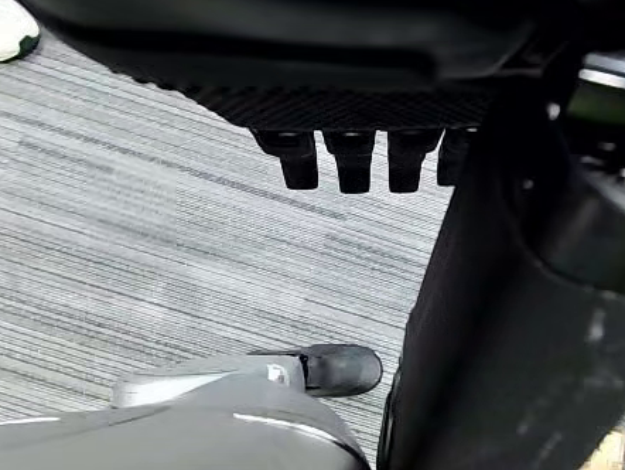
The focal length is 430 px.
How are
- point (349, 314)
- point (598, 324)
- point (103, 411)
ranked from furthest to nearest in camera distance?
1. point (349, 314)
2. point (103, 411)
3. point (598, 324)

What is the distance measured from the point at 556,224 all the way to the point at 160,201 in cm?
66.3

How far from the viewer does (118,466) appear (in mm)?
106

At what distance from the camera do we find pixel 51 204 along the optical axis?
66.5 cm

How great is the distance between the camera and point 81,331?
62.1 centimetres

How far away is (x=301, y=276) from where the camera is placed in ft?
2.03

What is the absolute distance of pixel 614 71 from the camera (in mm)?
39

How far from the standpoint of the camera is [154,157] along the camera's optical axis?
67.4cm

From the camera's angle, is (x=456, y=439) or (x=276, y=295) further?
(x=276, y=295)

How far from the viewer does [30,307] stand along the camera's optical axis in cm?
63.3

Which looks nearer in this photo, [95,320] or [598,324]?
[598,324]

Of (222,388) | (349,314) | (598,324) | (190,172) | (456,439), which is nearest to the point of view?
(598,324)

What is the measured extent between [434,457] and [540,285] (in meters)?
0.04

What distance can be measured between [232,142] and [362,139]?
57.4 cm

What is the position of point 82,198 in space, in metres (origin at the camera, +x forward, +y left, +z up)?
(0.664, 0.319, 0.050)

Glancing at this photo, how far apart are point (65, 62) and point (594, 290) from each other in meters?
0.83

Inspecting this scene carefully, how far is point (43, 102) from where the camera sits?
703 millimetres

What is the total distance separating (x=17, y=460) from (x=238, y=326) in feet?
1.65

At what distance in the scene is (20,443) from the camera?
12.0cm

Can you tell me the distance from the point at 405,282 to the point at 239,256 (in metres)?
0.24

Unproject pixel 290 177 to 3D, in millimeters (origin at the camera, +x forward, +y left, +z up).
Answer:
(172, 8, 23)

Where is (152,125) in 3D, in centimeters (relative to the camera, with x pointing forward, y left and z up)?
(68.7, 23.5, 16.3)

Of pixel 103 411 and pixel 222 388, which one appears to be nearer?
pixel 103 411
